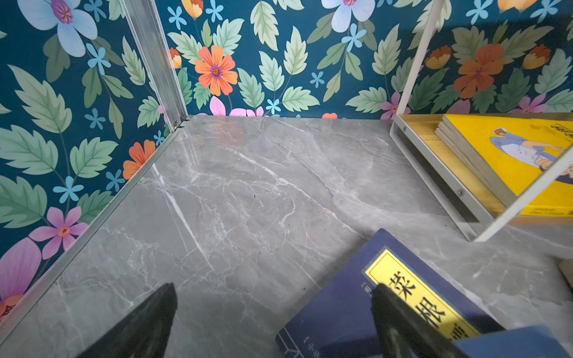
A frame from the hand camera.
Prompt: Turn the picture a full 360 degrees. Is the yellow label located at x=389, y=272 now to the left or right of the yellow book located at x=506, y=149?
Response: left

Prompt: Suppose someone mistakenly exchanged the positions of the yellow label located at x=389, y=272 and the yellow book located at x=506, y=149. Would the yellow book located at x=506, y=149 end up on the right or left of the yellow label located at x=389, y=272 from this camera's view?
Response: left

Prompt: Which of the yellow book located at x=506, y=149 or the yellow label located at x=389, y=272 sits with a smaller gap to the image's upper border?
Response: the yellow book

